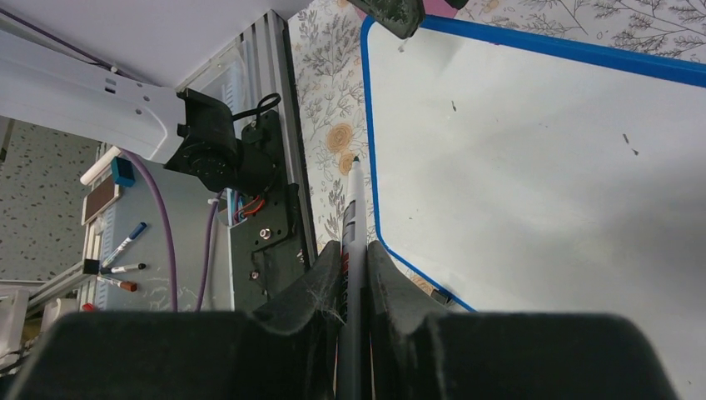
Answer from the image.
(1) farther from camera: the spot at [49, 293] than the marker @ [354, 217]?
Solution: yes
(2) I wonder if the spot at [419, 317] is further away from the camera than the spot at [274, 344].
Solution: yes
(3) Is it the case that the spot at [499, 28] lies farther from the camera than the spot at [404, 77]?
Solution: no
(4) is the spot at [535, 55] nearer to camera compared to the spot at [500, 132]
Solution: yes
